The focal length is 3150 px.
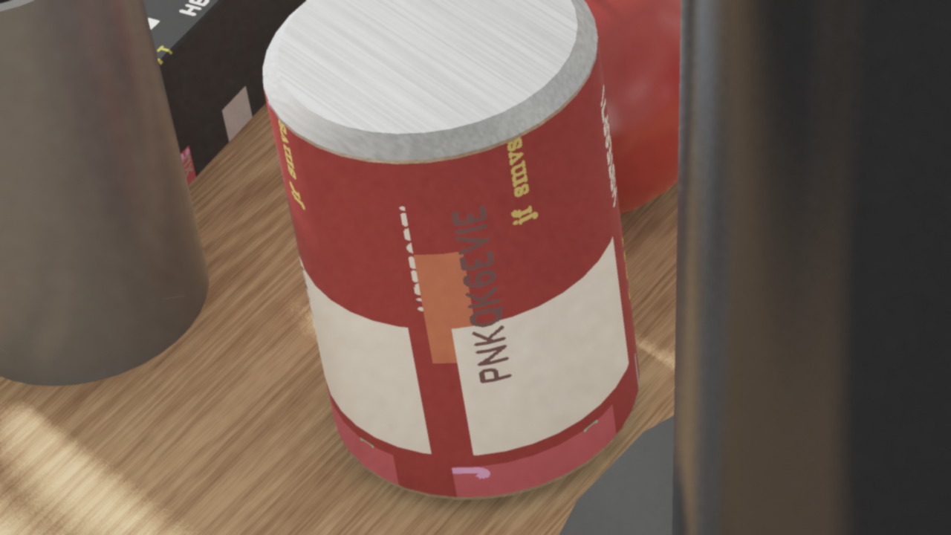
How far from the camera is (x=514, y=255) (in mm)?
683

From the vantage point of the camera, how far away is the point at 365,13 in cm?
69.7

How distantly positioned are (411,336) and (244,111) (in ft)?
0.557

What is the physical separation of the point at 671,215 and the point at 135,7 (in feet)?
0.498

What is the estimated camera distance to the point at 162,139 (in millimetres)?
762

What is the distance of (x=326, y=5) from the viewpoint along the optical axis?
70.1cm

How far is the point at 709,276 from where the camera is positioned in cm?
45.1

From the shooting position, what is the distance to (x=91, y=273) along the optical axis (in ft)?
2.495

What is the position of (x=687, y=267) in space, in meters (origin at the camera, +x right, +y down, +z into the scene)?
(0.031, 0.000, 0.460)

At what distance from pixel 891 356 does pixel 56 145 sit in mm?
332

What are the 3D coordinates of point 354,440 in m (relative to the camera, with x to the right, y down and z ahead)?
(-0.028, 0.040, 0.737)

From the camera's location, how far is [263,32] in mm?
847

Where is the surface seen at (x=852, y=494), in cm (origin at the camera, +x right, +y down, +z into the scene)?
(5.5, 3.3, 45.9)

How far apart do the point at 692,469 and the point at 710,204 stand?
5.3 cm

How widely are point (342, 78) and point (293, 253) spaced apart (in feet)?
0.446

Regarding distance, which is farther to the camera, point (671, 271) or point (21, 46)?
point (671, 271)

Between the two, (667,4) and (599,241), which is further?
(667,4)

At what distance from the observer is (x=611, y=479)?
51.9cm

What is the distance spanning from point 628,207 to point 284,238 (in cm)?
9.2

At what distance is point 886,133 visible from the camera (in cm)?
42.1
